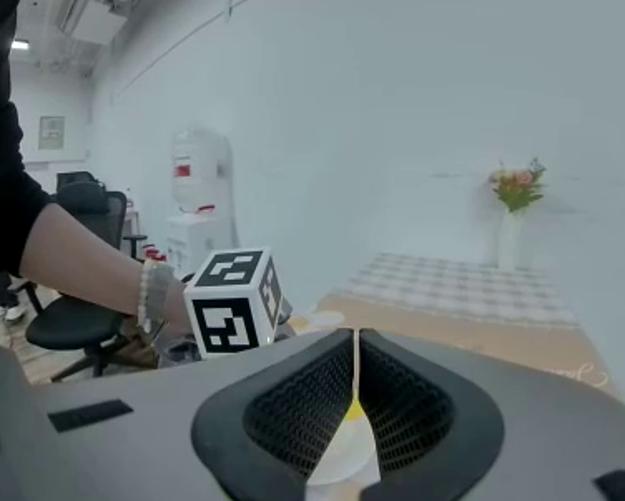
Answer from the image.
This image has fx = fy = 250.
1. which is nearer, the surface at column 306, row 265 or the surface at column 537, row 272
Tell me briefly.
The surface at column 537, row 272 is closest.
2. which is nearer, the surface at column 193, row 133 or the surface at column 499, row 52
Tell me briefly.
The surface at column 499, row 52 is closest.
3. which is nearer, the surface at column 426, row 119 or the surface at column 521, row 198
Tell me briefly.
The surface at column 521, row 198 is closest.
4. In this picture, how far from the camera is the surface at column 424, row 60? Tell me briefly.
Roughly 25.8 in.
